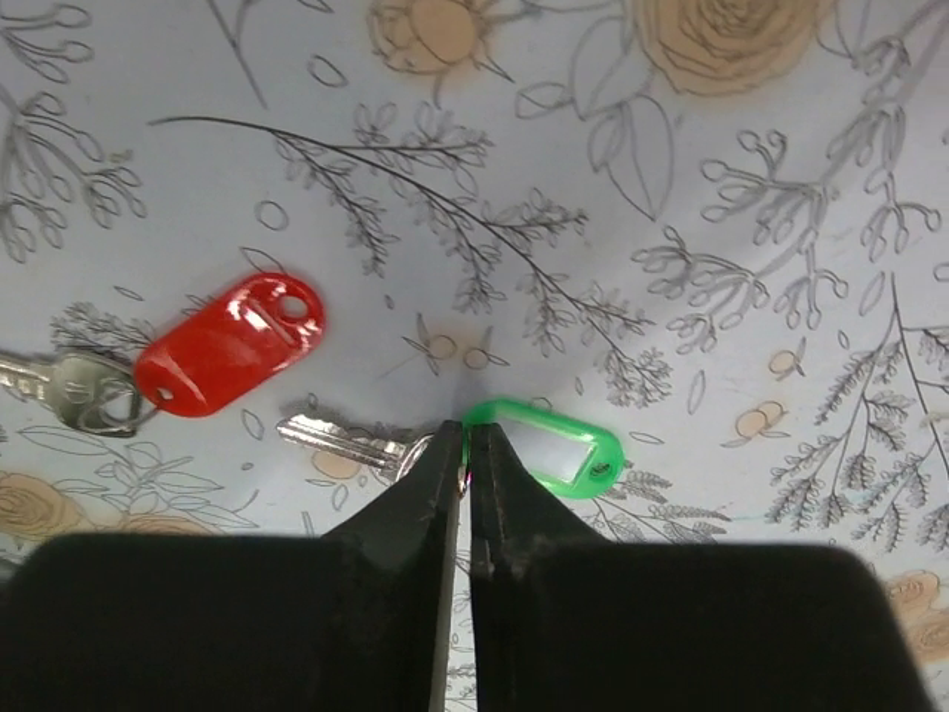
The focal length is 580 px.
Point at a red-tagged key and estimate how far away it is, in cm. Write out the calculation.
Position in the image: (264, 325)
Edges: (206, 307), (256, 386)
Apparent span = √((256 − 206)² + (386 − 307)²) = 93 px
Actual span ≈ 2.1 cm
Distance from the camera = focal length × actual span ÷ apparent span = 580 × 2.1 ÷ 93 = 13.1 cm
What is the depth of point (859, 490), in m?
0.18
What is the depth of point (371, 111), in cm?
10.9
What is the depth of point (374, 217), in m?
0.12
